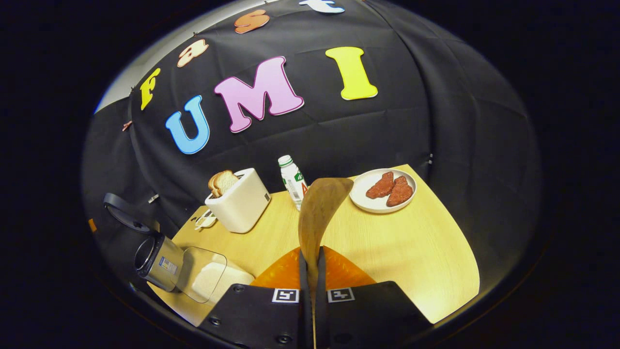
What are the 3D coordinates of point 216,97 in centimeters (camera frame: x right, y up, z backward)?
(-43.8, 42.6, -53.5)

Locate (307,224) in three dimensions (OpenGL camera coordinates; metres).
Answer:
(-0.002, -0.037, -0.106)

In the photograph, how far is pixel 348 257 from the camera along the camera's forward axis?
28.2cm

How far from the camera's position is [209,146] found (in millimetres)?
659

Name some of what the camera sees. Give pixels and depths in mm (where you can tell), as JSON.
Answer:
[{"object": "white toaster", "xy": [237, 201], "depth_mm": 444}, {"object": "small white bottle", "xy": [293, 177], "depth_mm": 416}, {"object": "cooker", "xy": [155, 257]}, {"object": "wooden spoon", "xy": [317, 213], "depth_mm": 106}, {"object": "plate", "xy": [361, 201], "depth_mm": 416}]

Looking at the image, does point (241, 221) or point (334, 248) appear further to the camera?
point (241, 221)

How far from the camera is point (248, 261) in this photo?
0.35 metres

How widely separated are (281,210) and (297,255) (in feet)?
1.39

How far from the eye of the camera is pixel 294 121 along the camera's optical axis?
1.959 feet

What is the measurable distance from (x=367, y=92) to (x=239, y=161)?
0.67m

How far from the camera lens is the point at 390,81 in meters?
0.47

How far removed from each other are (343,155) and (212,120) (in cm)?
64.9

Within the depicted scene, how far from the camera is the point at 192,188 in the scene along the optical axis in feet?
2.53

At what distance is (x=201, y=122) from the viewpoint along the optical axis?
594mm

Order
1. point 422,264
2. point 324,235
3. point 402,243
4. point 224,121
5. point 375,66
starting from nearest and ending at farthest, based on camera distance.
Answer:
point 422,264 < point 402,243 < point 324,235 < point 375,66 < point 224,121

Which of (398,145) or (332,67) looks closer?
(332,67)

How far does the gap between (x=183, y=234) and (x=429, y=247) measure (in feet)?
3.28

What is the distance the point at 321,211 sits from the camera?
0.11 meters
